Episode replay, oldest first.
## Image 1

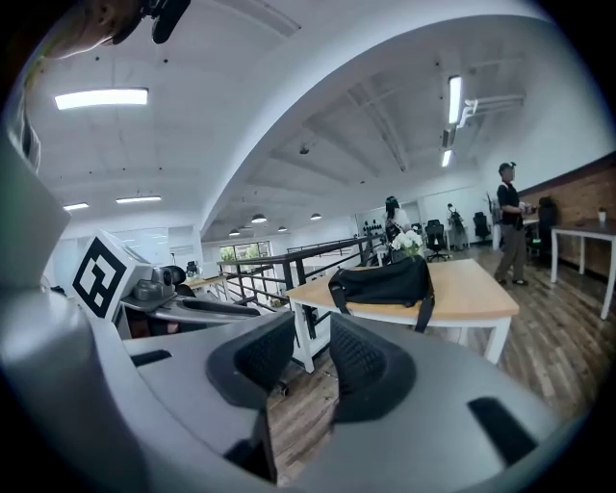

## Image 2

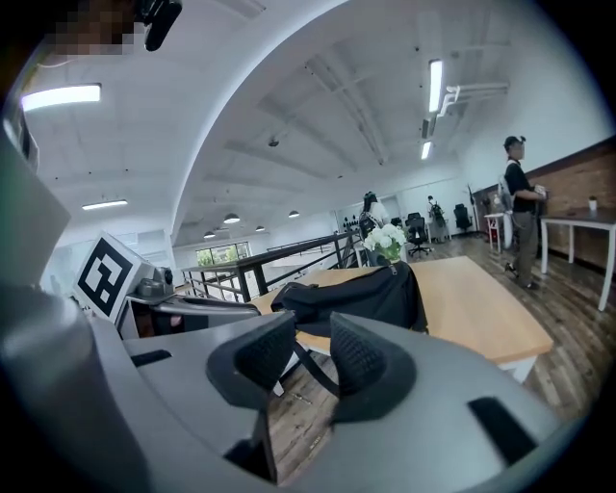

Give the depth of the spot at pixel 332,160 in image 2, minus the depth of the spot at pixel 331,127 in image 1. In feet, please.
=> 5.9 feet.
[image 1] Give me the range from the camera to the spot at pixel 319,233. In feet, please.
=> About 22.0 feet.
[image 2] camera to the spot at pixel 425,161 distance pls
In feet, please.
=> About 13.1 feet.
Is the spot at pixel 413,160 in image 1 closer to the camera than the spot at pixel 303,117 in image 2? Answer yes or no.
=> No.
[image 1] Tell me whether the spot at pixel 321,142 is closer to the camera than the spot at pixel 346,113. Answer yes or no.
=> No.
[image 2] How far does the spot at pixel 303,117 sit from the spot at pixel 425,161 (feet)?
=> About 14.9 feet.
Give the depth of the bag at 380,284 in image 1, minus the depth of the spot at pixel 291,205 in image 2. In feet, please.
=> -19.4 feet.
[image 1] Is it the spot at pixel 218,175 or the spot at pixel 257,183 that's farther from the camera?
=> The spot at pixel 257,183.
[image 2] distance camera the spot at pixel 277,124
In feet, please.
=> About 8.6 feet.
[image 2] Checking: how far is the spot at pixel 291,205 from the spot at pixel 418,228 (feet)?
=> About 16.6 feet.
